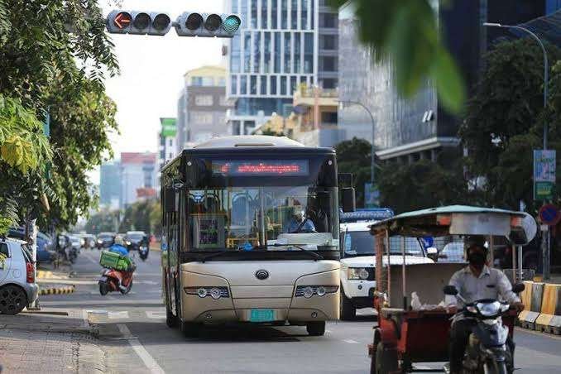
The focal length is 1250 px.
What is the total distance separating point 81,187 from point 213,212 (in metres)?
19.0

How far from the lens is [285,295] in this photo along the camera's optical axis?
60.1 ft

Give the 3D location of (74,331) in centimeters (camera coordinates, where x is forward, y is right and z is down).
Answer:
(2050, -340, 238)

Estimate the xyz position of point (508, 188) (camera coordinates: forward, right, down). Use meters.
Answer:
(48.94, 8.96, 0.05)

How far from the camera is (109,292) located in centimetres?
3972

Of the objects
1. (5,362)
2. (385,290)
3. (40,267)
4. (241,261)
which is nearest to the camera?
(385,290)

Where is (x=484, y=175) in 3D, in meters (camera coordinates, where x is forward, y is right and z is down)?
(52.84, 8.65, -0.47)

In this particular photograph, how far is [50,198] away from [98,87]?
18.9ft

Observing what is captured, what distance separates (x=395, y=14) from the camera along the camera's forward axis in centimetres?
239

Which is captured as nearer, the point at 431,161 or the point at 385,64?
the point at 385,64

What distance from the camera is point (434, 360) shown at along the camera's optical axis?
1088 cm

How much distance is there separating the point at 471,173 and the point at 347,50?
5115 cm

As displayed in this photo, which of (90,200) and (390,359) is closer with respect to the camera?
(390,359)

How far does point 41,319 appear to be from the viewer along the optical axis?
2367 cm

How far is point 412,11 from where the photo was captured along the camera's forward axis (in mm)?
2412

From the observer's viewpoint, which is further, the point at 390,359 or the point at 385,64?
the point at 390,359

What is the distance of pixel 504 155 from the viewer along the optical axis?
159 ft

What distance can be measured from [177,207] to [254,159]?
59.4 inches

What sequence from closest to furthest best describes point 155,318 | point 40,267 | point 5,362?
point 5,362, point 155,318, point 40,267

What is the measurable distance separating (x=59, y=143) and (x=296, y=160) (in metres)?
15.5

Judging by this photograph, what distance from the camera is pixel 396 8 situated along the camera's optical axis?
2.40 meters

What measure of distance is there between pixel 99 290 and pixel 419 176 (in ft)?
108

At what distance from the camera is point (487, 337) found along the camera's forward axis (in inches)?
367
